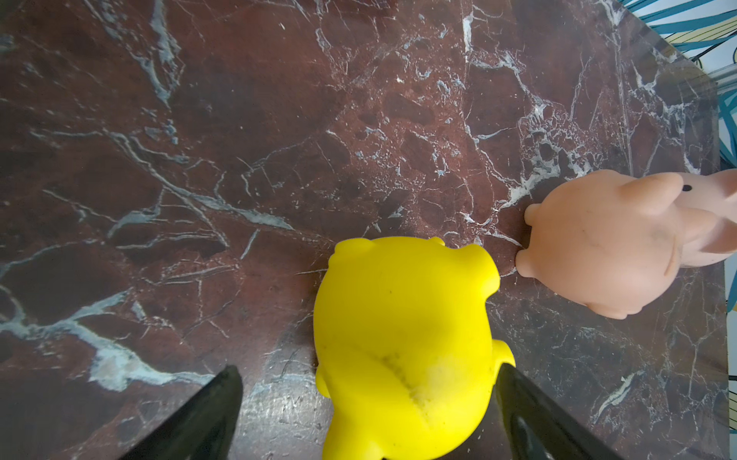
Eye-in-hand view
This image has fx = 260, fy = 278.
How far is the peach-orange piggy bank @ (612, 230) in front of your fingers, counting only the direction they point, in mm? Approximately 117 mm
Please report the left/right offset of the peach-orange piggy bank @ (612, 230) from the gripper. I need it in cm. Right 19.2 cm
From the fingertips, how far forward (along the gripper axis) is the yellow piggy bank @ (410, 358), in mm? Approximately 14 mm
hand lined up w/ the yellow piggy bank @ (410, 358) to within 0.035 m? Yes
